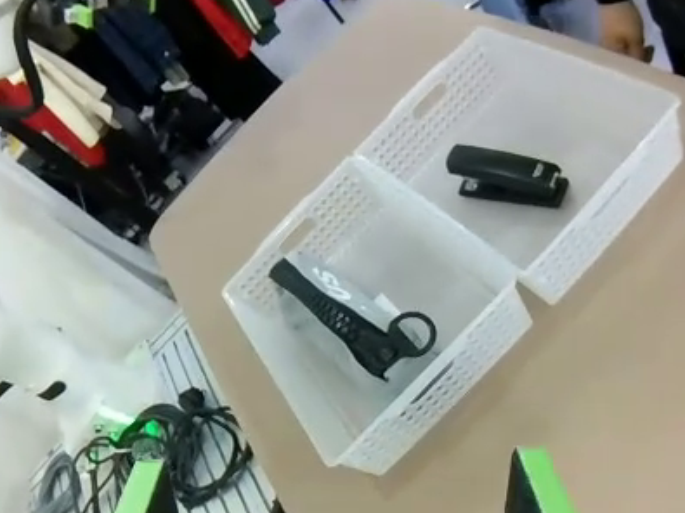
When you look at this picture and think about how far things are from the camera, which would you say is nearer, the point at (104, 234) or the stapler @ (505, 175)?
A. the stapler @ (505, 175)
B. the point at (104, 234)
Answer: A
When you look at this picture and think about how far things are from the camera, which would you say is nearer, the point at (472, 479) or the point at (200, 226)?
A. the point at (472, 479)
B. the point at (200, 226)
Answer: A
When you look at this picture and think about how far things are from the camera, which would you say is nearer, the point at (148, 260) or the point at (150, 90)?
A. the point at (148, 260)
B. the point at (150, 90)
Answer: B
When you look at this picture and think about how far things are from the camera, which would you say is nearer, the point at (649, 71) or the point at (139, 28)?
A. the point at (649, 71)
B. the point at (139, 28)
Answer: A
